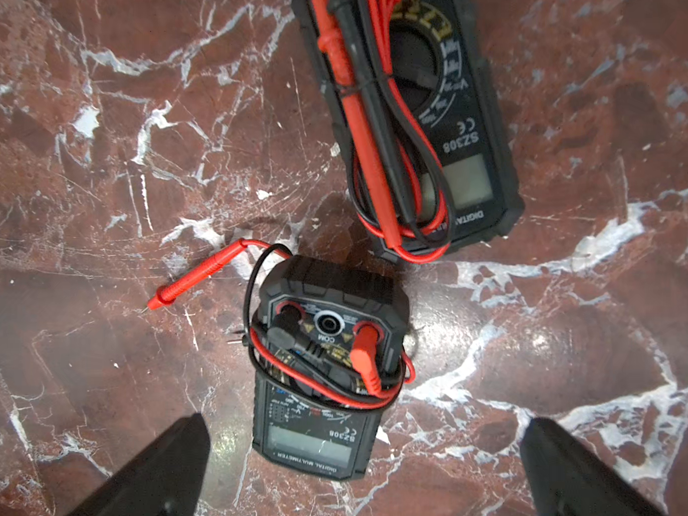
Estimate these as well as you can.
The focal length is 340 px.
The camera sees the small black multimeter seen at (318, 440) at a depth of 17.6 centimeters.
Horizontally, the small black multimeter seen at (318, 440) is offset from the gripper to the left.
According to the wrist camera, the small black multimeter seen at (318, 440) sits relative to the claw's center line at 7.9 centimeters down.
